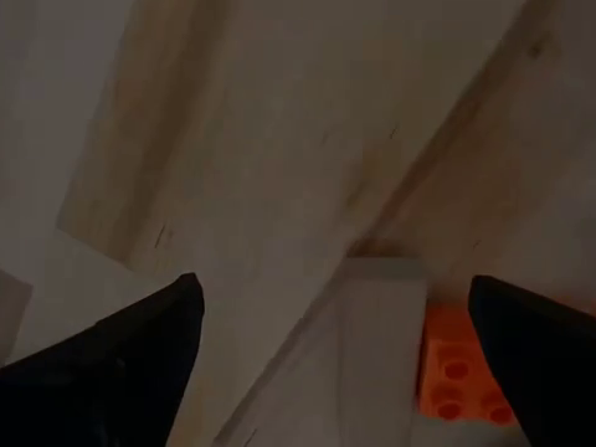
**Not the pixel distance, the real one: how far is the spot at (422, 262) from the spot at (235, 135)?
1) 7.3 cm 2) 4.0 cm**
1) 7.3 cm

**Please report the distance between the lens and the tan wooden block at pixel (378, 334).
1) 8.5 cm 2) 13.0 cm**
2) 13.0 cm

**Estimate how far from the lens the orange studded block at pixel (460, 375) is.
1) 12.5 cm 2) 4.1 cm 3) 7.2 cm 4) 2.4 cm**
1) 12.5 cm

